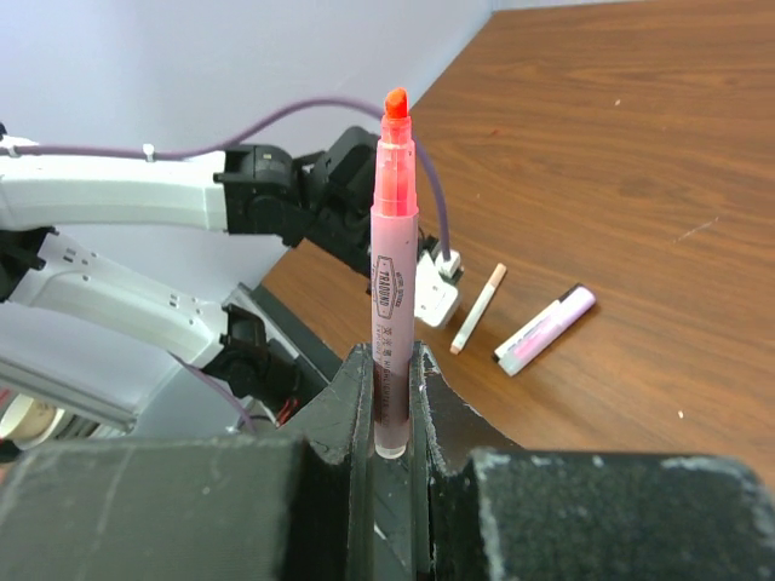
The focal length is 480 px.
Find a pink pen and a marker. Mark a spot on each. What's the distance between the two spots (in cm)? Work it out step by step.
Pink pen: at (394, 211), depth ≈ 10.7 cm
Marker: at (499, 272), depth ≈ 56.8 cm
Gap in the image plane ≈ 12.3 cm
Depth gap = 56.8 − 10.7 = 46.1 cm
Straight-line distance = √(gap in the image plane² + depth gap²) = √(12.3² + 46.1²) = 47.7 cm
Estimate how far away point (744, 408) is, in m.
0.373
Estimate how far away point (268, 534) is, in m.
0.031
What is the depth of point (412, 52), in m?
0.883
